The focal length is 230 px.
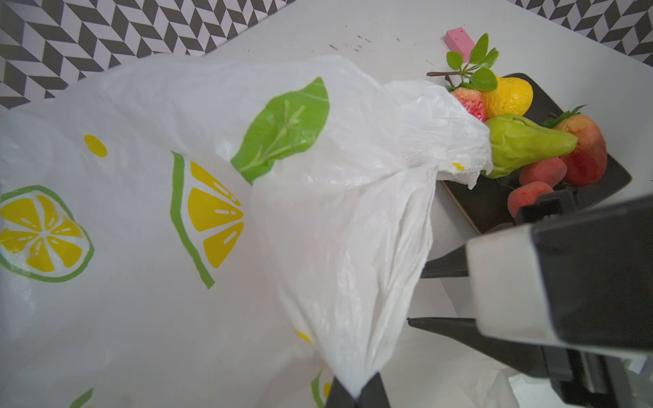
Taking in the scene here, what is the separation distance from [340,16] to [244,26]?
19.2cm

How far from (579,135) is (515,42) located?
9.78 inches

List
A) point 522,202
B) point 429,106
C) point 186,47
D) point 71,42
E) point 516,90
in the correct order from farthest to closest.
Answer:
point 186,47 → point 71,42 → point 516,90 → point 522,202 → point 429,106

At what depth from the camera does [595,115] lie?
1.065ft

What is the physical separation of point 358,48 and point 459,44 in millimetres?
169

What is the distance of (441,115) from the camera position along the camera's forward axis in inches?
6.44

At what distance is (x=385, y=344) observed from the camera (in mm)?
82

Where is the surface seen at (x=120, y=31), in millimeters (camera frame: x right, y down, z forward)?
(-341, -266, 355)

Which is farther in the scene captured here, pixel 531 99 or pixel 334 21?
pixel 334 21

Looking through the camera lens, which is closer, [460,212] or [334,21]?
[460,212]

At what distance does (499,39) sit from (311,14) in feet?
1.159

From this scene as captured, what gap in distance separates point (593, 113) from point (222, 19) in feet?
2.054

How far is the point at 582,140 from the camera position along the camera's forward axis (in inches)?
9.83

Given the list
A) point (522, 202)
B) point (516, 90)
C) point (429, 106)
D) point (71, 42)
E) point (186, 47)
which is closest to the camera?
point (429, 106)

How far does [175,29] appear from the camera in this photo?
0.395m

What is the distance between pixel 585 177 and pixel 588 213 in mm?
282

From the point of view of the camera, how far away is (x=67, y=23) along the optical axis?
0.320 metres

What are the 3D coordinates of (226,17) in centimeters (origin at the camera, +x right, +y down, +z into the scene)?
(-21.6, -35.0, 43.2)

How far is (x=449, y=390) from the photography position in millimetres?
214

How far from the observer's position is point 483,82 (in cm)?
28.6

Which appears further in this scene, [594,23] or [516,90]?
[594,23]

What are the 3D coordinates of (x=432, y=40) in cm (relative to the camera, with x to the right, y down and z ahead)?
(16.1, -29.2, 40.7)

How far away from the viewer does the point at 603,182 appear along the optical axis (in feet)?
0.897
